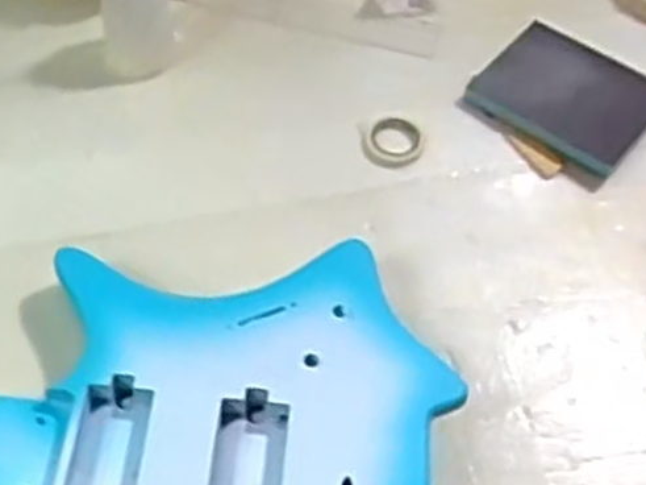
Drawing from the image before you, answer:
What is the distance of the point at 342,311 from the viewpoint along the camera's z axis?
0.599 m

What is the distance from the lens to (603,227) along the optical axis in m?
0.701

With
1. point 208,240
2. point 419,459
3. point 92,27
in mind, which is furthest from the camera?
point 92,27

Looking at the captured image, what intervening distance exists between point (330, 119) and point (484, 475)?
0.277 meters

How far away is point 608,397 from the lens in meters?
0.634

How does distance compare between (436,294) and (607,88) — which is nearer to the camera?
(436,294)

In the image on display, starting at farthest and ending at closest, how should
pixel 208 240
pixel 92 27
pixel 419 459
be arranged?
pixel 92 27 > pixel 208 240 > pixel 419 459

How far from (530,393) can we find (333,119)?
9.43 inches

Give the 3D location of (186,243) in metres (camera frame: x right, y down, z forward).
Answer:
(-0.096, 0.000, 0.688)

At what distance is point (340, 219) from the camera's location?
702 millimetres

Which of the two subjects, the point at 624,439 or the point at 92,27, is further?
the point at 92,27

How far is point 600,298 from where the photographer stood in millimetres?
669

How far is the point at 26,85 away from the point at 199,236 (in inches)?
7.64

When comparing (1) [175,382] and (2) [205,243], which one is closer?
(1) [175,382]

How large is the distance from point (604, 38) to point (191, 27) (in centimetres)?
31.1

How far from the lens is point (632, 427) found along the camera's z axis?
0.623 meters

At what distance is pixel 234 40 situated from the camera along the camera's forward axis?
77.7 cm

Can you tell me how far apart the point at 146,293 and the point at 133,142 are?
0.139 meters

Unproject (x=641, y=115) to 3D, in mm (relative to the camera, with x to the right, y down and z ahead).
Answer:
(223, -90, 728)

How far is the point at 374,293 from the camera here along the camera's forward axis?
1.996 feet

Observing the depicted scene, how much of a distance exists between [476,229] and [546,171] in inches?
2.74

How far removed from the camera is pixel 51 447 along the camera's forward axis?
55.8 cm

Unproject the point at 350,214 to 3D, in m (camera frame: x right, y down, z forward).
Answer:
(0.019, -0.020, 0.701)
